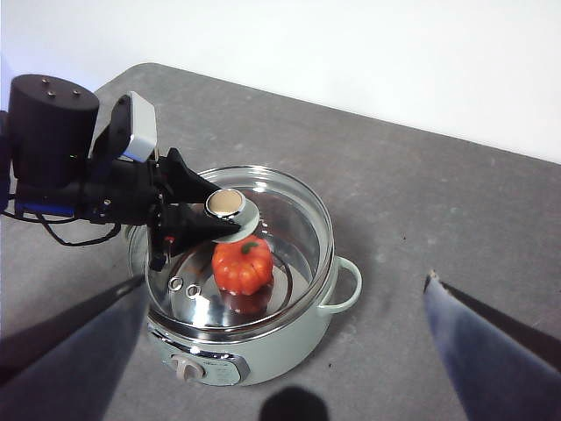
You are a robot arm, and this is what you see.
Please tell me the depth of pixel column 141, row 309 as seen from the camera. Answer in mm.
Approx. 120 millimeters

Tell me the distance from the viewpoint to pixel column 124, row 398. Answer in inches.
Approx. 19.0 inches

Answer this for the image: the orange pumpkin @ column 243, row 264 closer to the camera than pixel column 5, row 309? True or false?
True

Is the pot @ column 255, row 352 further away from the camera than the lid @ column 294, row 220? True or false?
False

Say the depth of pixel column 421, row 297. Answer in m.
Approx. 0.563 meters

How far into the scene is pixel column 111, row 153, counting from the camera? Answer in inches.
Approx. 12.8 inches

